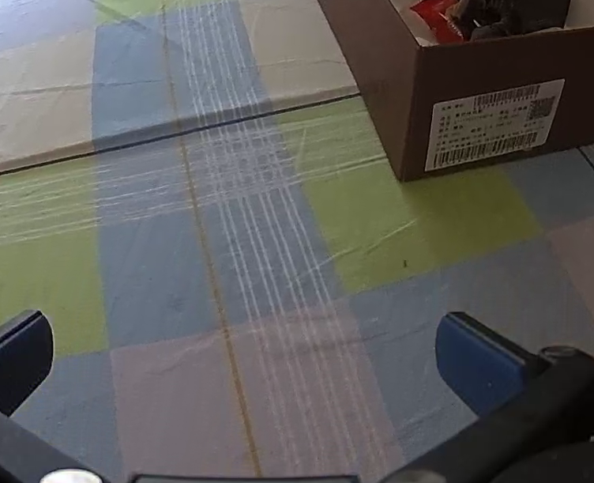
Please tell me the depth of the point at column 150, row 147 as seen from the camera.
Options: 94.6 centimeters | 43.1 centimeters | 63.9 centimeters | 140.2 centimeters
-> 43.1 centimeters
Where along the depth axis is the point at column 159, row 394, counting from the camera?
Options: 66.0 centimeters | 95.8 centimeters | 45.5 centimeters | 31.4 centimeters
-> 31.4 centimeters
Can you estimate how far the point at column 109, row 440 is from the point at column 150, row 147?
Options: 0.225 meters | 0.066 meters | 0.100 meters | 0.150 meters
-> 0.225 meters
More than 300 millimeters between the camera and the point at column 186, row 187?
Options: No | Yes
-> Yes
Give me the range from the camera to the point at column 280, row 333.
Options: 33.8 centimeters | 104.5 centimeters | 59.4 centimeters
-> 33.8 centimeters
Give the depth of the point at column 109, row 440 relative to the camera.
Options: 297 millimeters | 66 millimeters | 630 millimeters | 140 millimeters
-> 297 millimeters
